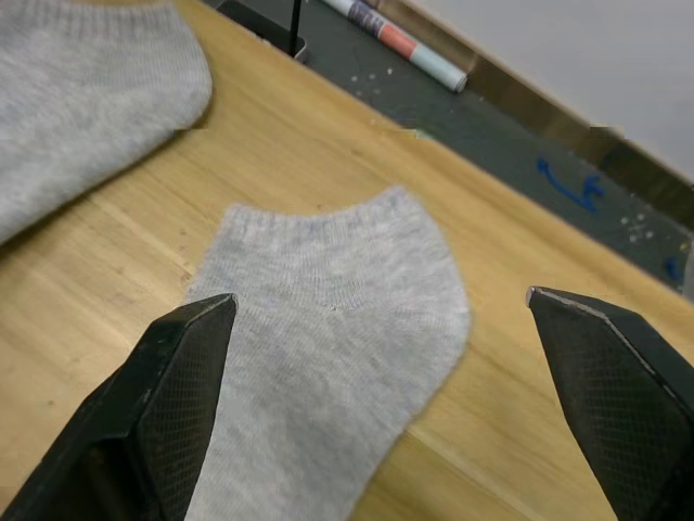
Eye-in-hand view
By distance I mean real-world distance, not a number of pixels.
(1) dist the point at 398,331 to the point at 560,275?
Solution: 3.5 inches.
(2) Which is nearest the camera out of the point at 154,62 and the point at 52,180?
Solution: The point at 52,180.
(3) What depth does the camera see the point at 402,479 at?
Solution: 6.3 inches.
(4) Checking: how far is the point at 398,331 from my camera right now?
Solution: 7.1 inches.
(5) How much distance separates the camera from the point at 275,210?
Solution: 7.8 inches.
